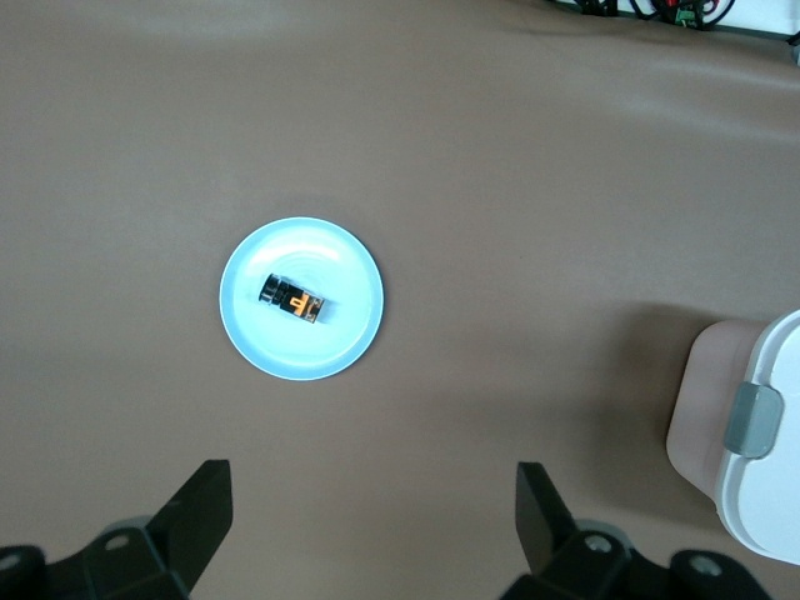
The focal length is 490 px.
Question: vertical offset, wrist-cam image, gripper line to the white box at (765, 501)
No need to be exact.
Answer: 14cm down

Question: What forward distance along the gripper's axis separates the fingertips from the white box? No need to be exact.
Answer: 26cm

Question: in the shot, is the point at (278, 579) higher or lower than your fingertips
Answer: lower

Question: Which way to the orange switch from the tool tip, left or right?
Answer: left

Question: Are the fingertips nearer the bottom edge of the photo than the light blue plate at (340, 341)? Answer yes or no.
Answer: yes

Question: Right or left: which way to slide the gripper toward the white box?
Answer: right

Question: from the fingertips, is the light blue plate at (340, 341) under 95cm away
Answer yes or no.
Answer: yes

